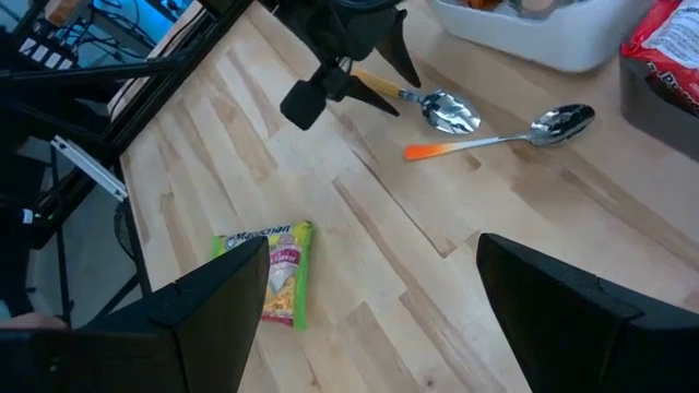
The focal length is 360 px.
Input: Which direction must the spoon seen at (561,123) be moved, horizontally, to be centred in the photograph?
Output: left
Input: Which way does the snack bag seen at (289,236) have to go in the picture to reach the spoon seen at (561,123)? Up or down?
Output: up
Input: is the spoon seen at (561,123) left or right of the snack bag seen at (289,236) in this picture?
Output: right
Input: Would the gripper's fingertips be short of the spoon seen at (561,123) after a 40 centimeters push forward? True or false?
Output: false
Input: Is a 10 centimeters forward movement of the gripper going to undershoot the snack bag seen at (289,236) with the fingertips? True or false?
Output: true
